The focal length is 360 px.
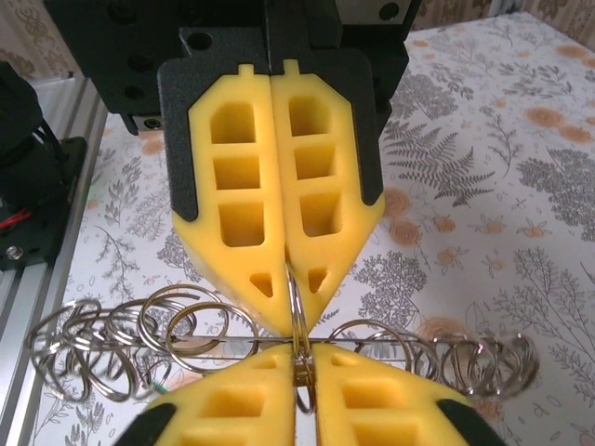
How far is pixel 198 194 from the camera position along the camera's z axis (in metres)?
0.083

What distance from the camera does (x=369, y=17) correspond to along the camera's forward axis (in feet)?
0.365

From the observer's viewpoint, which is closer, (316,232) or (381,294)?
(316,232)

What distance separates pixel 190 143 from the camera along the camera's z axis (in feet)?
0.273

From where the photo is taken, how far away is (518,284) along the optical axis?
29.8 centimetres

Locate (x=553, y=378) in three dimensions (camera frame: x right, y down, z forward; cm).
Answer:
(17.7, 10.9, 25.1)

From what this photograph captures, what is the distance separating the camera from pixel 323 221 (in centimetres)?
9.6

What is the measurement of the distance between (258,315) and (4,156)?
37.6cm

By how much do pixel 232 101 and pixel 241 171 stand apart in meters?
0.016

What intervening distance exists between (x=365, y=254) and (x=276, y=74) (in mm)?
260

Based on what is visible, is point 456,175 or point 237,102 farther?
point 456,175

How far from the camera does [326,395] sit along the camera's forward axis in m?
0.065

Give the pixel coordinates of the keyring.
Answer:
(223, 340)

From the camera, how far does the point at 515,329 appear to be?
0.275 meters

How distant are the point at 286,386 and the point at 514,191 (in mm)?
372

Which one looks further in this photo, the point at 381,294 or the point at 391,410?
the point at 381,294

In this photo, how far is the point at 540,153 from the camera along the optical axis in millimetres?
395

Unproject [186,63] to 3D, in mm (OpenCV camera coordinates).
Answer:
(-27, -38, 85)
